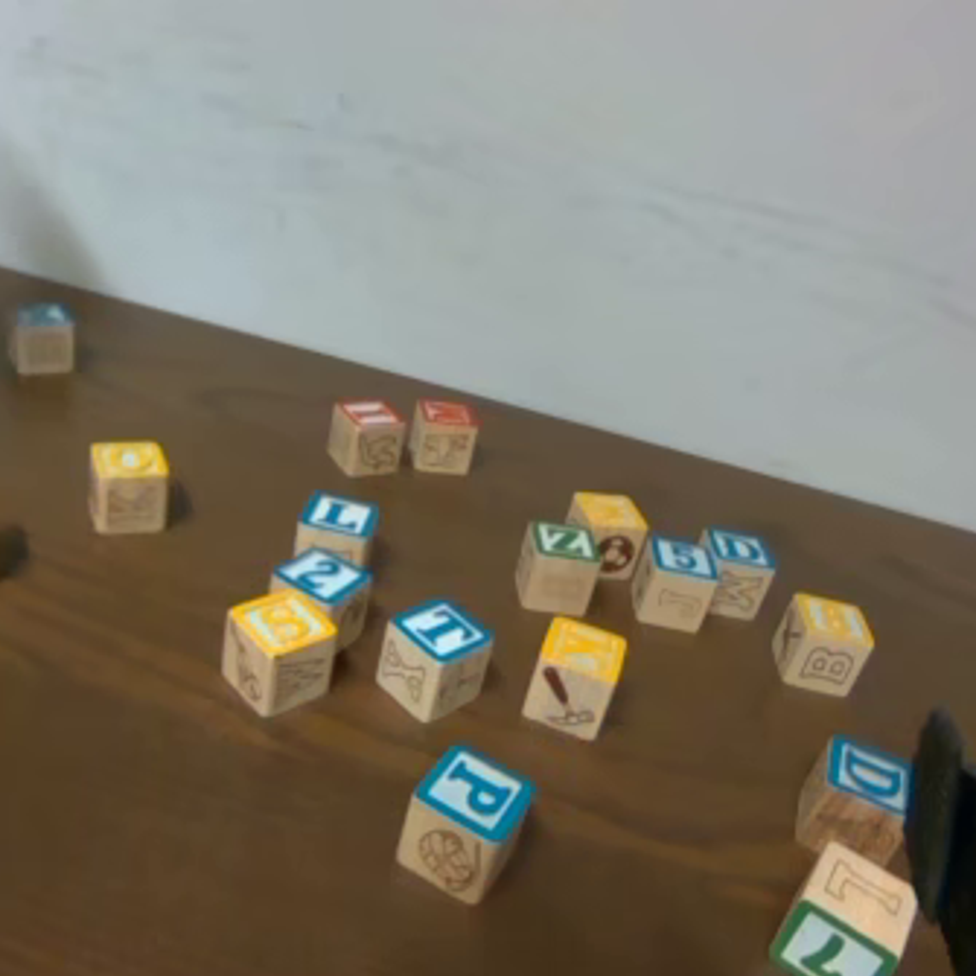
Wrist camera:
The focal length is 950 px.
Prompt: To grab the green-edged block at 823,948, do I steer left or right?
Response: right

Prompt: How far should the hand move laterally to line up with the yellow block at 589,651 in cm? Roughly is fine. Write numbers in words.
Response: right six centimetres

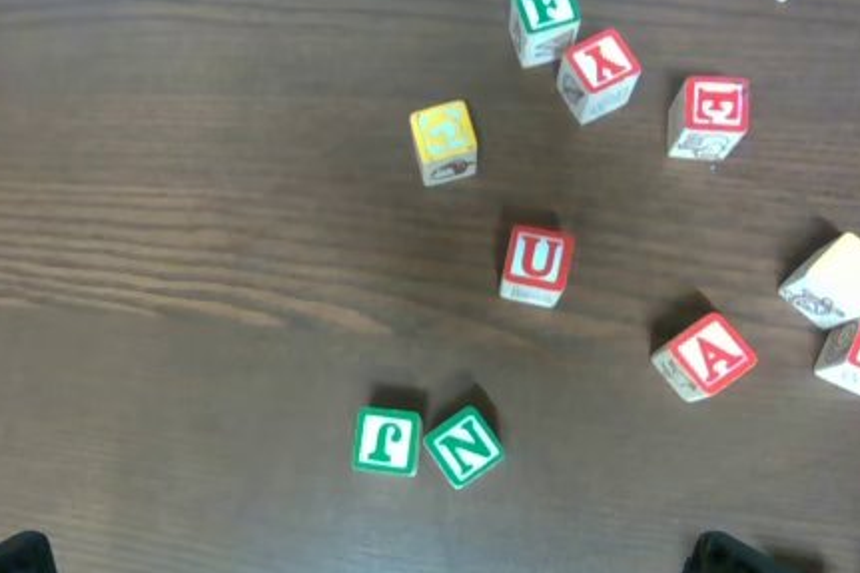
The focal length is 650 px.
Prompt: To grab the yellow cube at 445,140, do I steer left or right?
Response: right

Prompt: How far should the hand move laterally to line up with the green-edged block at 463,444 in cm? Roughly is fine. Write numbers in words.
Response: right five centimetres

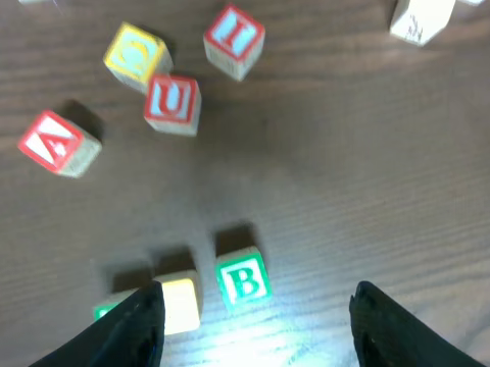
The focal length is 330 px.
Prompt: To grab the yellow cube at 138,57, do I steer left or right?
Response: left

